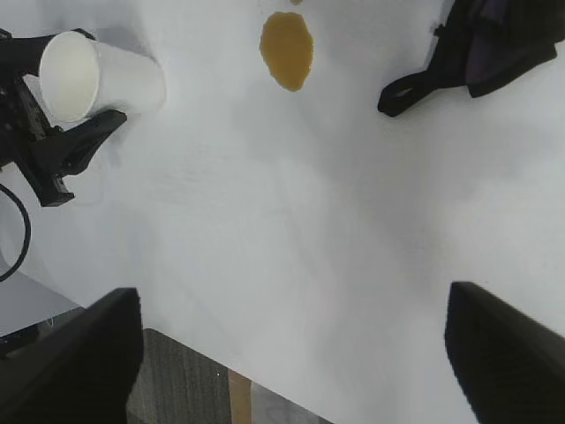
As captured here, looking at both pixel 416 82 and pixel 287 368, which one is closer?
pixel 416 82

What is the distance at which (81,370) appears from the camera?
90 millimetres

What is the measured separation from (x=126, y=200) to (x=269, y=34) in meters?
0.247

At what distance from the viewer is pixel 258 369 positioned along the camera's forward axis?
40.2 centimetres

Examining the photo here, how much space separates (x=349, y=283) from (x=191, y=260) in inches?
6.73

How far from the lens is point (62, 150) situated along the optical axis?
364 millimetres

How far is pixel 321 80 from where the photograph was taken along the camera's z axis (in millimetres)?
313

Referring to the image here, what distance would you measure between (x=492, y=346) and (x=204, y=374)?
171.1cm

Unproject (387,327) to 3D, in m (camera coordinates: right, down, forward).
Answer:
(0.071, 0.087, 0.316)

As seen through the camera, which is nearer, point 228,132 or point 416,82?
point 416,82

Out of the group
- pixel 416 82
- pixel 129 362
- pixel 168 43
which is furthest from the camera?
pixel 168 43

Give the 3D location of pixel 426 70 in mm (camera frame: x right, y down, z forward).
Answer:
(78, -73, 251)

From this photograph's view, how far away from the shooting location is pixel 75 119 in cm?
35.6

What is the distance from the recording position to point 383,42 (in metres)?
0.281

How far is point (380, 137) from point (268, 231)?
124 millimetres

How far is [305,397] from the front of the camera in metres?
0.372

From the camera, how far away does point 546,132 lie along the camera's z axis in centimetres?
23.8

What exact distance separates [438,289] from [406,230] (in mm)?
42

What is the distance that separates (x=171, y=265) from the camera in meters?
0.452

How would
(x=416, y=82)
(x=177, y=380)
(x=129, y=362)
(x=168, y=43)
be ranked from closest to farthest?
(x=129, y=362)
(x=416, y=82)
(x=168, y=43)
(x=177, y=380)

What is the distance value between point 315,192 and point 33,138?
23.5 centimetres

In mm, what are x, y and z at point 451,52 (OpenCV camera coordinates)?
(86, -77, 236)

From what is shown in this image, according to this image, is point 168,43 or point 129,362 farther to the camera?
point 168,43
